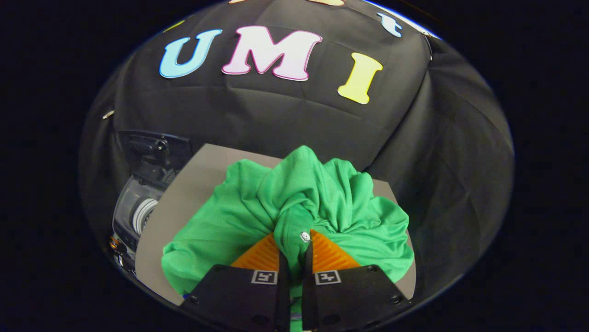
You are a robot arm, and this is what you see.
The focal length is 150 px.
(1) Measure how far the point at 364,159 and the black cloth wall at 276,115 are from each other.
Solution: 584 millimetres
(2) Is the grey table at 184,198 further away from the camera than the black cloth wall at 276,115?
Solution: no
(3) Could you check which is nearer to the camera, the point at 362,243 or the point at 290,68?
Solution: the point at 362,243
